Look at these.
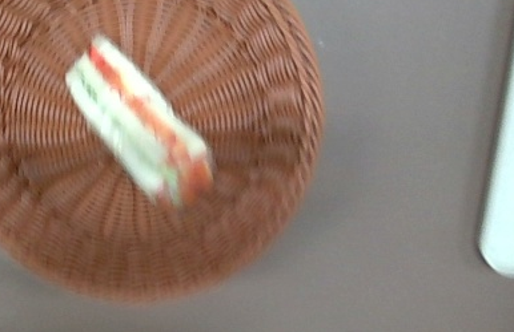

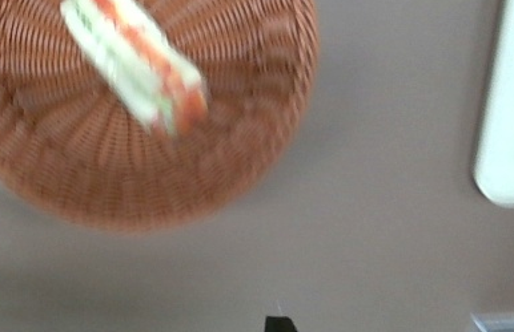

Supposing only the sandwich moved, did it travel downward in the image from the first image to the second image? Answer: no
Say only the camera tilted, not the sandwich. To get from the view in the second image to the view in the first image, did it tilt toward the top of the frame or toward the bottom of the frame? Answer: toward the top of the frame
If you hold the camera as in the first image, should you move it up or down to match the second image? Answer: down
